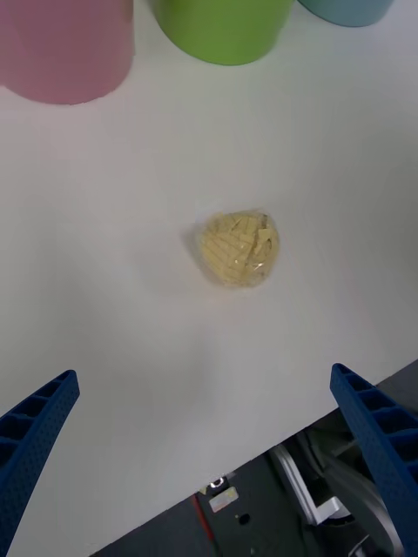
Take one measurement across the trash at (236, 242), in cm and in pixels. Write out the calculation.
Actual span ≈ 6.2 cm
Endpoints: (234, 212), (241, 287)
Span in the image = sqrt((241 - 234)^2 + (287 - 212)^2) = 75 px
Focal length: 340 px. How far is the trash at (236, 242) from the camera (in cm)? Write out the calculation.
Distance = focal length * actual span / span in the image = 340 * 6.2 / 75 = 28.1 cm
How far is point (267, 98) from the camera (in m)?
0.384
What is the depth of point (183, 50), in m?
0.381
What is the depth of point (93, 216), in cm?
31.5
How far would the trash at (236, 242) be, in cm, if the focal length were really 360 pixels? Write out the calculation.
Distance = focal length * actual span / span in the image = 360 * 6.2 / 75 = 29.8 cm
